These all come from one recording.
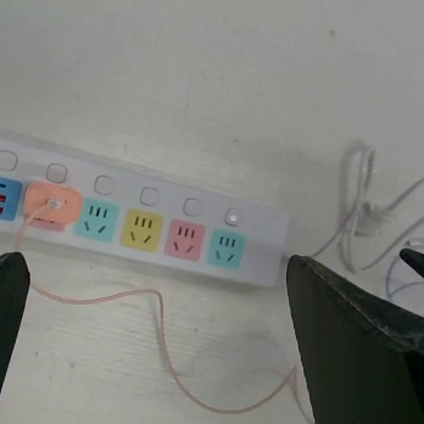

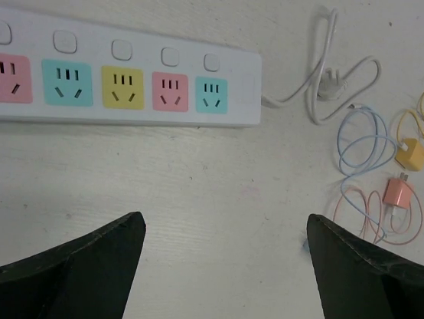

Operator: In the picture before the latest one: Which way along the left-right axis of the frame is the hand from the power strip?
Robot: Right.
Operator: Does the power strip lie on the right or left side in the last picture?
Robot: Left.
